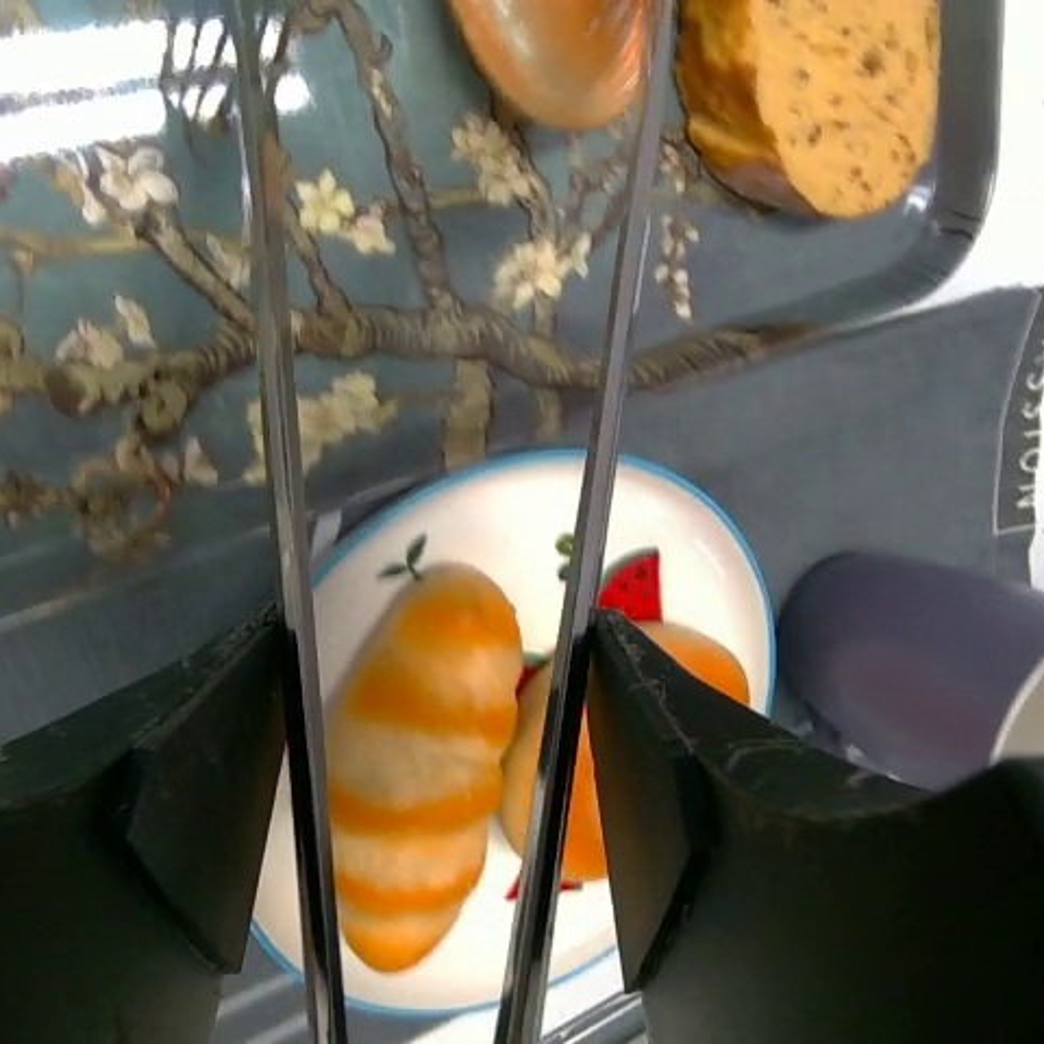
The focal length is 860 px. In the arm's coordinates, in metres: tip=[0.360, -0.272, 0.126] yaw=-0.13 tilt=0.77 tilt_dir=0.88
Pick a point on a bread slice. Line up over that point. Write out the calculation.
Bread slice: at (812, 96)
Where the gripper would land: (280, 502)
Gap right in the image ≈ 0.155 m
Gap up in the image ≈ 0.115 m
Image right, in the arm's axes = (cos(yaw), sin(yaw)) = (cos(-0.13), sin(-0.13)) = (0.992, -0.130)
Image up, in the arm's axes = (-sin(yaw), cos(yaw)) = (0.130, 0.992)
Move = gap right × image right + gap up × image up = 0.155 × (0.992, -0.130) + 0.115 × (0.130, 0.992) = (0.169, 0.094) m
New position = tip + move = (0.360, -0.272) + (0.169, 0.094) = (0.529, -0.178) m
Distance to move = √(0.169² + 0.094²) = 0.193 m
Lined up already (within 0.02 m)? 0.193 ≥ 0.02, so no
